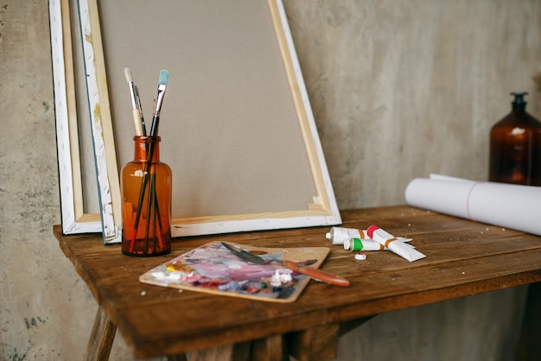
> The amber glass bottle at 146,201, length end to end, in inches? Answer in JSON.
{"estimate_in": 6.9}
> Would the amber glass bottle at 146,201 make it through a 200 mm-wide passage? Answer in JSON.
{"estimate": true}
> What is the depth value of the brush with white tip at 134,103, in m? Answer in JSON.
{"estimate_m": 1.098}
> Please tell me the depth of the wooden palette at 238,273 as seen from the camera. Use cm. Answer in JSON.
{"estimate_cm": 99.6}
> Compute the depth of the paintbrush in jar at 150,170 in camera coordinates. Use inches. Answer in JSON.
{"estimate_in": 42.7}
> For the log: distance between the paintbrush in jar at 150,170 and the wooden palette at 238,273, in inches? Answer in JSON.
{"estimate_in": 8.4}
